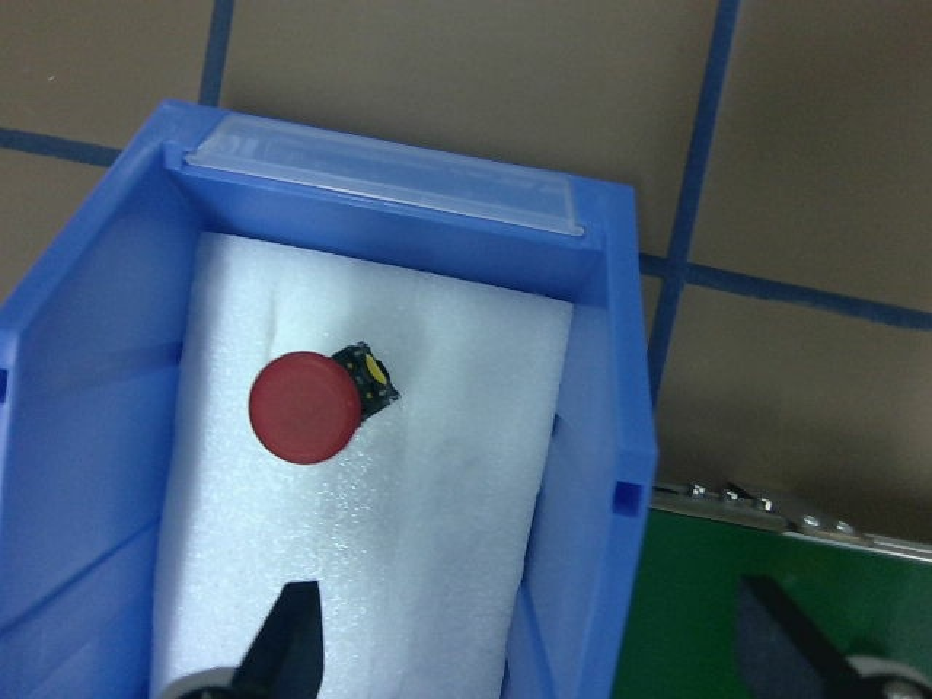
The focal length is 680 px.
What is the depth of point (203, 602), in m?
0.313
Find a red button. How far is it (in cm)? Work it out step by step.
Position in the image: (306, 408)
Edge pixels: (249, 408), (360, 408)
Size in pixels = 360 - 249 = 111 px
Actual size ≈ 3.8 cm
Depth = focal length × actual size / size in pixels = 680 × 3.8 / 111 = 23.3 cm
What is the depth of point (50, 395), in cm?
21.8
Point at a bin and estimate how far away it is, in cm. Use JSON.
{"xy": [92, 324], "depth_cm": 23.4}
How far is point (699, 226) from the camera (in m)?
0.334
